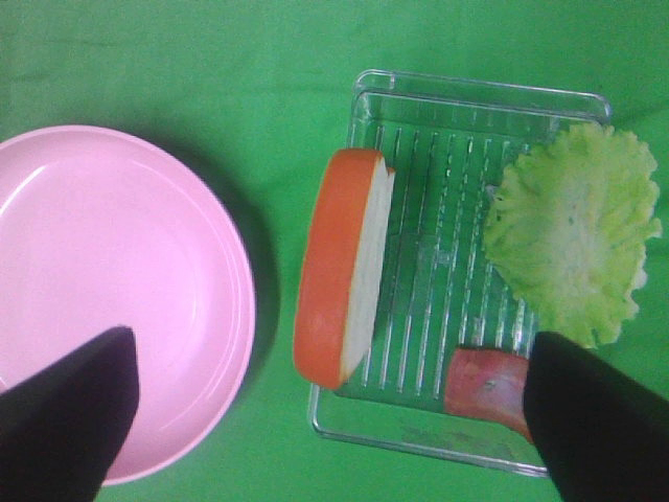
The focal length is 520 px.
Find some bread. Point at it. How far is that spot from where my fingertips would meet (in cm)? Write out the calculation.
Where the fingertips would meet: pixel (335, 368), depth: about 12.0 cm
Bread: pixel (345, 261), depth: about 19.4 cm
Forward = object depth - fingertip depth = 19.4 - 12.0 = 7.4 cm
Right of the fingertips: about 0.4 cm
Down from the fingertips: about -2.0 cm
Total distance = sqrt(forward^2 + right^2 + down^2) = sqrt(7.4^2 + 0.4^2 + (-2.0)^2) = 7.7 cm
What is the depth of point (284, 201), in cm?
32.9
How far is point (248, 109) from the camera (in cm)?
33.0
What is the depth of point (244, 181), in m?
0.331
